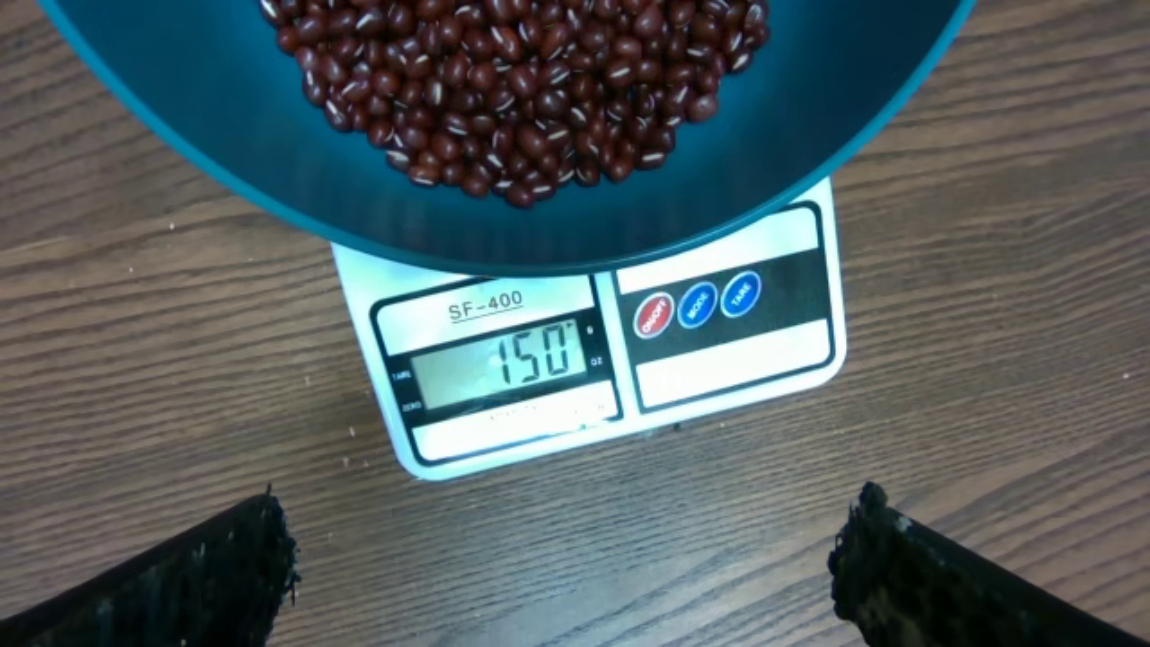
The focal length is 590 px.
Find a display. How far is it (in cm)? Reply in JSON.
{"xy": [525, 358], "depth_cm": 18.3}
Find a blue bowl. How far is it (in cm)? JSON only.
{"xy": [185, 56], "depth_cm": 10.9}
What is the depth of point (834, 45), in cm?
13.0
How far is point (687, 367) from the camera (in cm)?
19.0
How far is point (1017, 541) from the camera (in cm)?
22.5
